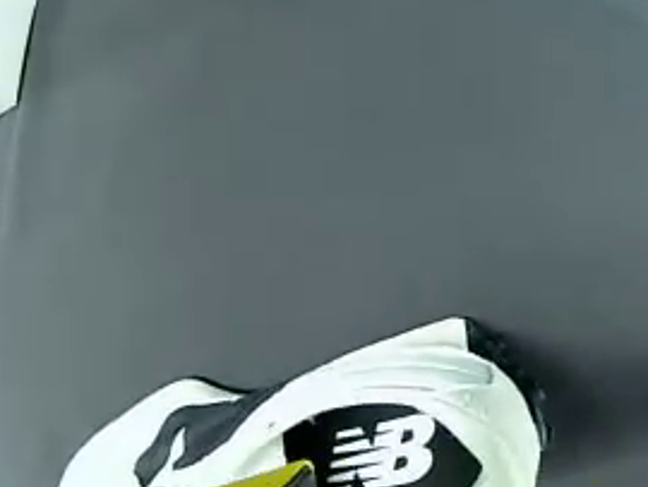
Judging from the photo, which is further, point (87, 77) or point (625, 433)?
point (87, 77)

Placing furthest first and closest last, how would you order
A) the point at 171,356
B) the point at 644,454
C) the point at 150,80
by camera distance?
the point at 150,80 → the point at 171,356 → the point at 644,454

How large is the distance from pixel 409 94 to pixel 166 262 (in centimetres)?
16.5

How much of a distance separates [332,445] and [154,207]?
0.172 m

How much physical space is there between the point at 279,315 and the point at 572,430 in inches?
6.49

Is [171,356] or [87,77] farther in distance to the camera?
[87,77]

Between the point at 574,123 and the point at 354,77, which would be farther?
the point at 354,77

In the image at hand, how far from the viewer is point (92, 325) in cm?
30.0

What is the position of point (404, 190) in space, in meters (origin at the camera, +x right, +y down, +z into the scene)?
(0.041, -0.027, 0.256)

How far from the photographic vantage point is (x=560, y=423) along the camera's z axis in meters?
0.223

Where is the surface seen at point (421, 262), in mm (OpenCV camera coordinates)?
(49, 10, 250)

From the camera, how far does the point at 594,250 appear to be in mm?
228

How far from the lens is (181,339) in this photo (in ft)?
0.921

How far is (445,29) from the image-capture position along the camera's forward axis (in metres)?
0.261

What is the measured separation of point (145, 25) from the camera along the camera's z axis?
1.038ft

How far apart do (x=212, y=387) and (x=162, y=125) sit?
157 millimetres

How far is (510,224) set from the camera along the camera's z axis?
9.47 inches

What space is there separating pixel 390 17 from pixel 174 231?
0.172 m

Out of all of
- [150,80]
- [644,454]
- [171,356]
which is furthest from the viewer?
[150,80]

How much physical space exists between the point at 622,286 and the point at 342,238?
5.83 inches

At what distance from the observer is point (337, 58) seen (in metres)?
0.275

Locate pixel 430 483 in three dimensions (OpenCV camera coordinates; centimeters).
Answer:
(4.1, 10.4, 19.8)

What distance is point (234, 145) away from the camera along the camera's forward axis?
0.285m
